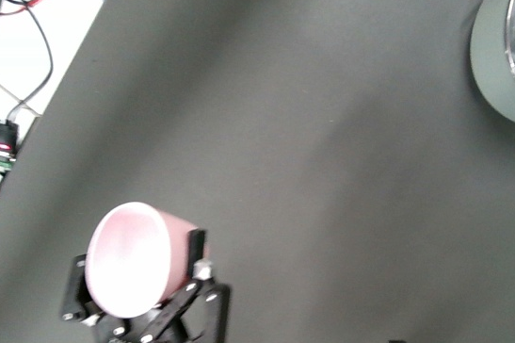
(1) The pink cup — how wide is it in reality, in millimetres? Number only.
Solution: 85
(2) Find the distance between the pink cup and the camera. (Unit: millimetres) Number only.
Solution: 319
